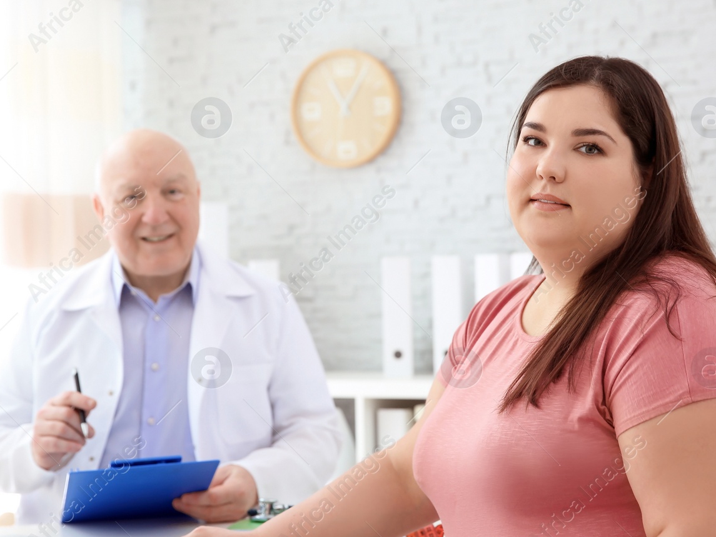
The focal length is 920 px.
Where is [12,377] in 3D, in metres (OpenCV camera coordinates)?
(-0.92, 0.29, 2.43)

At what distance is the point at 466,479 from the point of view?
1.34 metres

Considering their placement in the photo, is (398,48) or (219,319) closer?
(219,319)

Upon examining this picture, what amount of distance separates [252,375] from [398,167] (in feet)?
6.49

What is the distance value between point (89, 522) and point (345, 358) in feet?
8.26

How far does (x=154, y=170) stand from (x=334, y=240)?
1.92 metres

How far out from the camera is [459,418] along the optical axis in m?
1.40

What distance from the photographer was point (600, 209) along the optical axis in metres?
1.32

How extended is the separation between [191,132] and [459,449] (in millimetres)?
3530

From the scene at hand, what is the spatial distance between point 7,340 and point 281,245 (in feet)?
4.52

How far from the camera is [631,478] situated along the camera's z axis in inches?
44.9

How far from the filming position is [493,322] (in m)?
1.56

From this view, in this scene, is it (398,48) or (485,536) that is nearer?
(485,536)

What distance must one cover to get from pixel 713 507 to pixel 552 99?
631 mm

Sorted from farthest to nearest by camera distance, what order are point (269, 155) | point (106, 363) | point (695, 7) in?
point (269, 155) > point (695, 7) > point (106, 363)

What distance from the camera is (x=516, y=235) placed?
4034mm

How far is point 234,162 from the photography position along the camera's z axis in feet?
14.9

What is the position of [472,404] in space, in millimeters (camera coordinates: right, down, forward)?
(173, 206, 1400)

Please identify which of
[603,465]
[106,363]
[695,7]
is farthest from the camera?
[695,7]

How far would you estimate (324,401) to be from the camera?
250 cm

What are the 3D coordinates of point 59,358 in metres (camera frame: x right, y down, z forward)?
(-0.78, 0.24, 2.40)

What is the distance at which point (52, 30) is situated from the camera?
156 inches

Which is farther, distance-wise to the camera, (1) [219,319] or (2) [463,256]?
(2) [463,256]
